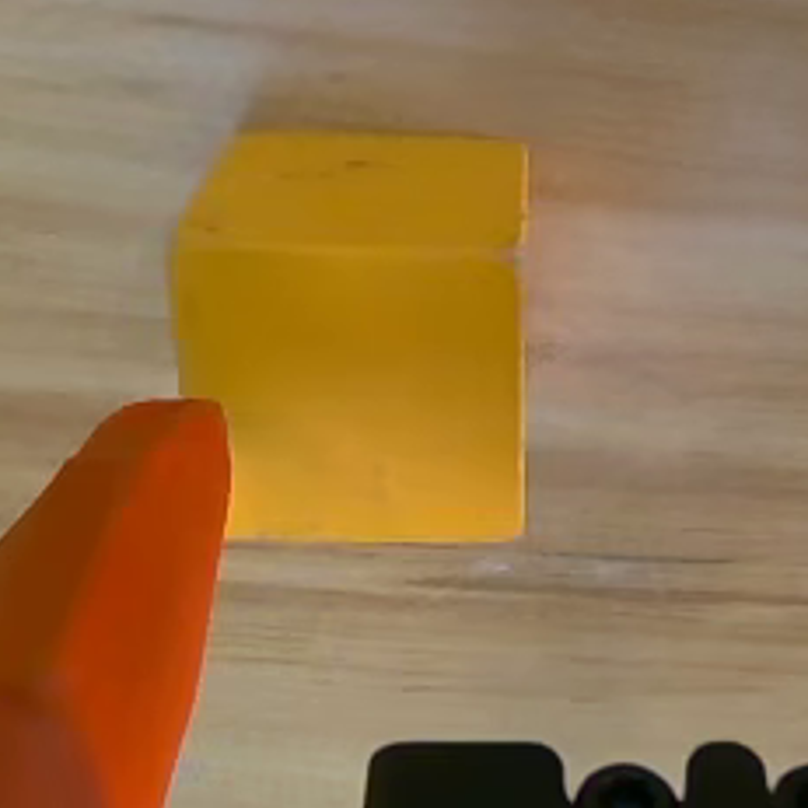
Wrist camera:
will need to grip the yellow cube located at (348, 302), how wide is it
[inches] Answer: roughly 1.5 in
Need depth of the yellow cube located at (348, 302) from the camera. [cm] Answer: roughly 15.2 cm
